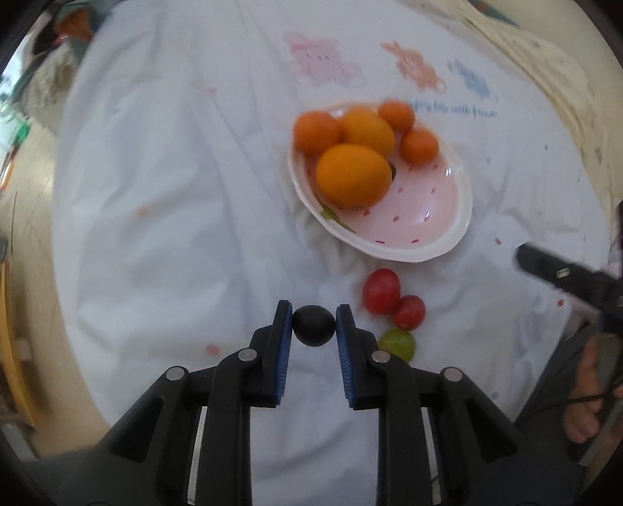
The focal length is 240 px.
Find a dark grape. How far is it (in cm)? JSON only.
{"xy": [314, 326], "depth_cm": 11.5}
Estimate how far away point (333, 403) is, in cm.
16.1
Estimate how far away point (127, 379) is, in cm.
12.7
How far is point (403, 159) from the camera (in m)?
0.249
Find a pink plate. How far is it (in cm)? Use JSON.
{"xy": [421, 218], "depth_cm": 23.1}
